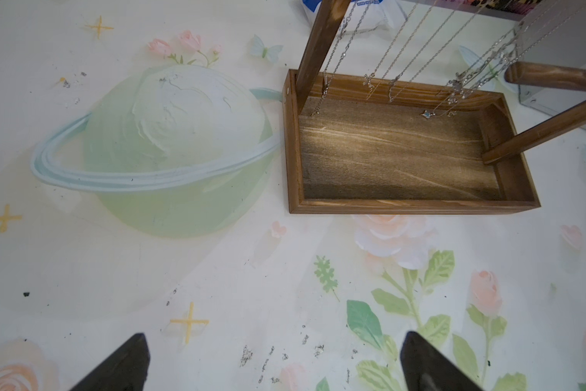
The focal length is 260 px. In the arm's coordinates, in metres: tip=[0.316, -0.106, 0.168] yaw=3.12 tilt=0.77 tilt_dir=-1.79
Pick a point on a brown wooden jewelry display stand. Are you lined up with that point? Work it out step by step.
Brown wooden jewelry display stand: at (372, 159)
Spot straight below the gripper: (247, 307)
Error right in the picture ≈ 0.150 m
Error up in the picture ≈ 0.159 m
Picture right, in the arm's axes = (cos(yaw), sin(yaw)) = (cos(3.12), sin(3.12)) = (-1.000, 0.022)
Picture up, in the arm's axes = (-sin(yaw), cos(yaw)) = (-0.022, -1.000)
Move = error right × picture right + error up × picture up = 0.150 × (-1.000, 0.022) + 0.159 × (-0.022, -1.000) = (-0.153, -0.156) m
New position = tip + move = (0.316, -0.106) + (-0.153, -0.156) = (0.163, -0.262) m
Length of the move = √((-0.153)² + (-0.156)²) = 0.219 m
Lined up (within 0.02 m)? 0.219 ≥ 0.02, so no
